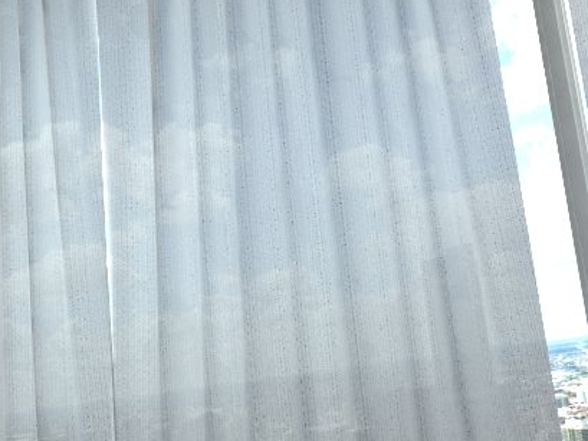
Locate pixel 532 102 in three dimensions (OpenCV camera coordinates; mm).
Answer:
(602, -300, 3280)

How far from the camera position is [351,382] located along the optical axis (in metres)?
3.08

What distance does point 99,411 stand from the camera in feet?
10.8

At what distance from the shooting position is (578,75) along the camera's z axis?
3.33 metres

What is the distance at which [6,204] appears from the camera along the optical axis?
3548mm

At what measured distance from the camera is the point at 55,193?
3.55m

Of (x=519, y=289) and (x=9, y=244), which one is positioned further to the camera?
(x=9, y=244)

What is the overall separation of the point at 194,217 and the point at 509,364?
933 millimetres

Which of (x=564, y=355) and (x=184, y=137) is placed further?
(x=184, y=137)

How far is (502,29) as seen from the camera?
336 centimetres

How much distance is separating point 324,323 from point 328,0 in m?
0.87

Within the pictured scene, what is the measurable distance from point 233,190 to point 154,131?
27 centimetres

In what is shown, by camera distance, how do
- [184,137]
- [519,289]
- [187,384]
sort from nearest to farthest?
[519,289] → [187,384] → [184,137]

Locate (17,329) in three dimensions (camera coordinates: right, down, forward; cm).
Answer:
(-76, 30, 345)

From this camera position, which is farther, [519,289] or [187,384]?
[187,384]

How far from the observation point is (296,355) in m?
3.17

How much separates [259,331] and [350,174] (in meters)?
0.46

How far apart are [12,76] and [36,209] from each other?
1.50 ft

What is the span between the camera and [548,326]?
3.11 meters

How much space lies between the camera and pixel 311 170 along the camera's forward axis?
3.35 metres

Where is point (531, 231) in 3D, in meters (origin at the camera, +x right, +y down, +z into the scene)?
(0.58, 0.03, 3.19)

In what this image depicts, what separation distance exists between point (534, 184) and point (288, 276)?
2.15 feet

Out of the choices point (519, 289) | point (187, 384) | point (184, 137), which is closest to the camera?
point (519, 289)
